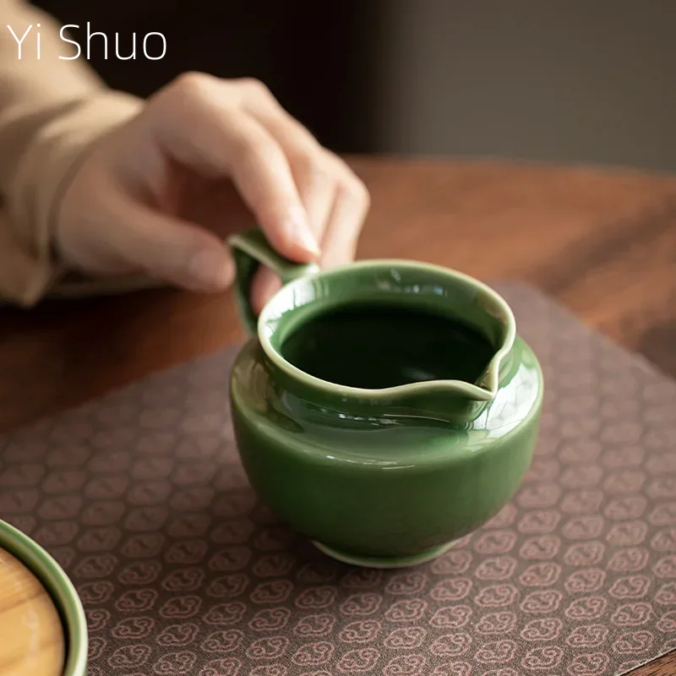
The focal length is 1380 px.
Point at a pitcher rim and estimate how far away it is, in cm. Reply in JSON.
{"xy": [406, 388], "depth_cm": 36.5}
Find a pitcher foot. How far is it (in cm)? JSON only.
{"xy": [384, 558], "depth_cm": 41.3}
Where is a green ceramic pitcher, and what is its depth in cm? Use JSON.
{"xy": [381, 433], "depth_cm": 37.3}
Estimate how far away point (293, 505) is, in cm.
39.0
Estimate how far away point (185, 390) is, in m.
0.50
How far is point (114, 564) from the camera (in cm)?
41.8
